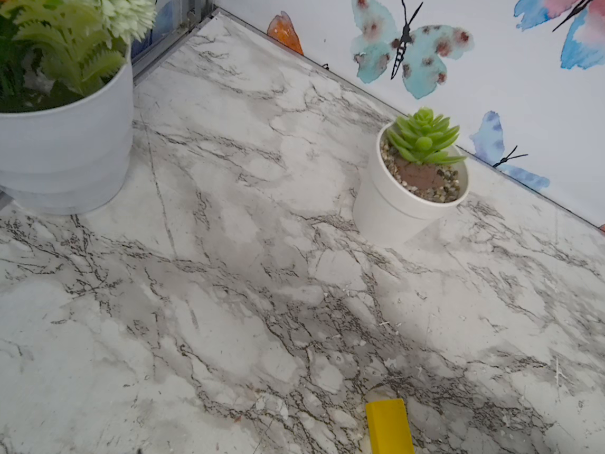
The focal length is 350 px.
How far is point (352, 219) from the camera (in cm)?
37.5
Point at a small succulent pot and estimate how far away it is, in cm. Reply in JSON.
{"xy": [394, 214], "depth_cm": 31.8}
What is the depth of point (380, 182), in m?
0.304
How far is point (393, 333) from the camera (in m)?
0.331
